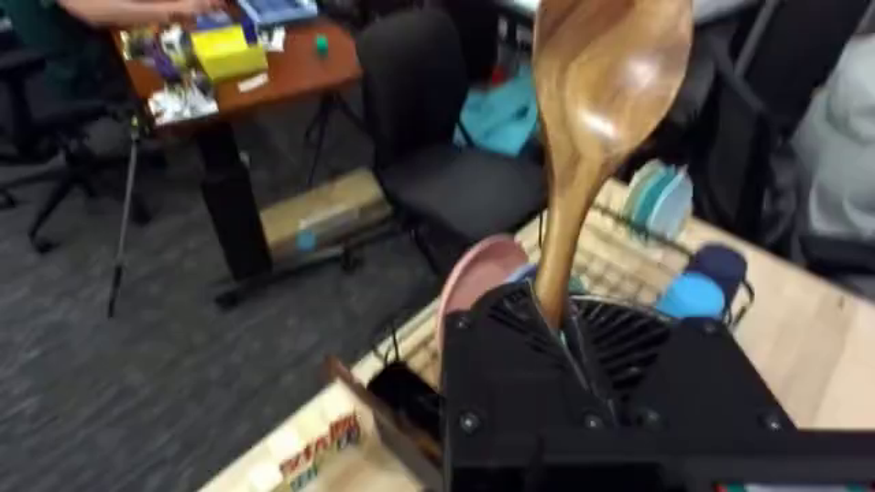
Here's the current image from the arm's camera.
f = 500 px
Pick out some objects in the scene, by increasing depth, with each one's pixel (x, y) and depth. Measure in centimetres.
- blue cup: [692, 294], 51.9 cm
- blue cup: [723, 264], 55.4 cm
- pink plate: [487, 264], 60.3 cm
- black wire dish rack: [618, 260], 79.2 cm
- black office chair: [747, 115], 111.6 cm
- yellow box: [226, 52], 141.7 cm
- black office chair: [416, 84], 155.1 cm
- black office chair: [47, 134], 189.0 cm
- cardboard box: [353, 202], 209.9 cm
- black tripod: [313, 135], 268.6 cm

